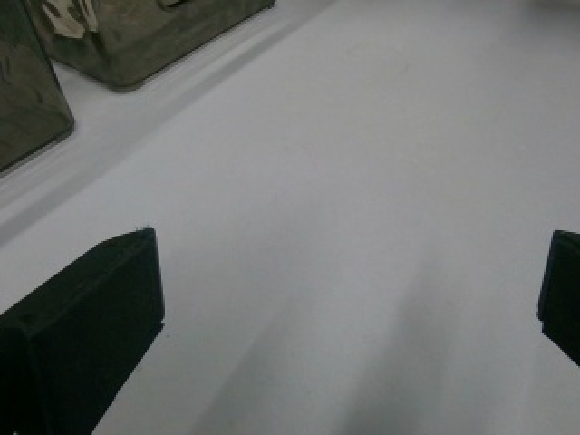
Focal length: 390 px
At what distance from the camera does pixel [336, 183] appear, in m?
approx. 0.182 metres

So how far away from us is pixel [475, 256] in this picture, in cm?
approx. 16.3 centimetres

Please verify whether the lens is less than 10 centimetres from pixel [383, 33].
no

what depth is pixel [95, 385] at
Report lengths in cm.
approx. 6.9 centimetres

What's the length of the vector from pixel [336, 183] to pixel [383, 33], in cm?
approx. 15.8 centimetres

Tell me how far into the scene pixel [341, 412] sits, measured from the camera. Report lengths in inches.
approx. 4.8 inches

